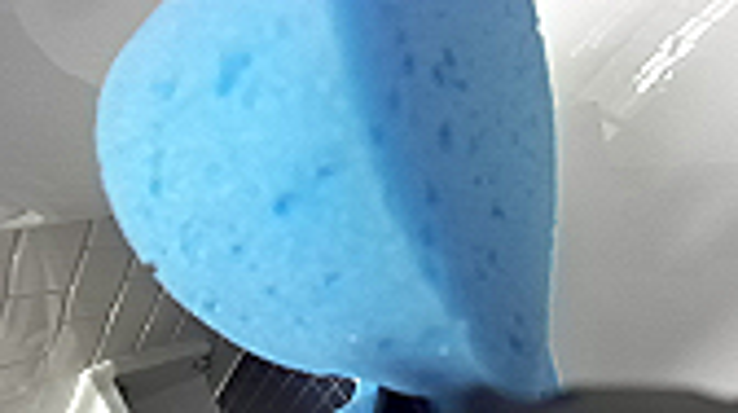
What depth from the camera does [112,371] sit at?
0.747 m

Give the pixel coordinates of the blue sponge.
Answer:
(331, 199)

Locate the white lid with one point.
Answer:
[647,221]

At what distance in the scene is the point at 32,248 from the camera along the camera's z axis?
0.525 m

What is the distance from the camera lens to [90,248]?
580mm

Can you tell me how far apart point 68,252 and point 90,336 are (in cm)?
21.4

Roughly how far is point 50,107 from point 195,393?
84.1cm

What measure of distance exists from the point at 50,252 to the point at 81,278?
0.076 m

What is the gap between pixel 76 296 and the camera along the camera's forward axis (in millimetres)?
616

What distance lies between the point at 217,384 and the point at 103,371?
297 mm

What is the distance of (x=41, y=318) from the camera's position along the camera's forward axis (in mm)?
597

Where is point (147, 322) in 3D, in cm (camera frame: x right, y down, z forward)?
(-42.4, 22.7, 76.7)

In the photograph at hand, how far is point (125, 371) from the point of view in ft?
2.502

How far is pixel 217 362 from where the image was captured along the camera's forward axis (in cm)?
96.6

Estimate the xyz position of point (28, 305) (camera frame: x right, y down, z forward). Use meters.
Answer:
(-0.493, 0.143, 0.568)

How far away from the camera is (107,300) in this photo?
0.665 m
